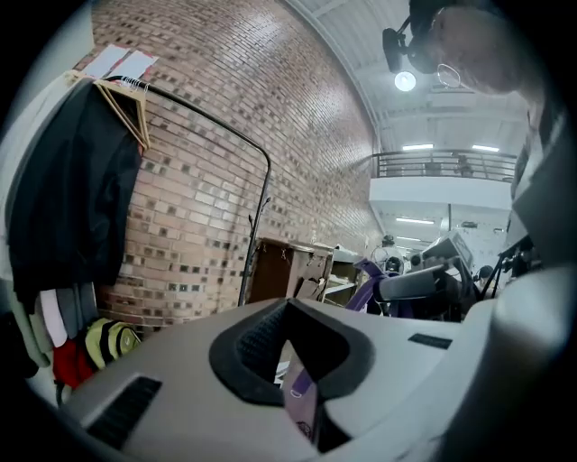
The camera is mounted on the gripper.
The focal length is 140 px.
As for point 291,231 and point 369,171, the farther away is point 369,171.
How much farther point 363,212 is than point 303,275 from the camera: 2.23 meters.
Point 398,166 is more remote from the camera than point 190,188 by 2.56 meters.
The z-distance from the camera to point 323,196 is 1.65 meters.
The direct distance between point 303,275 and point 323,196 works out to 1.15 meters.
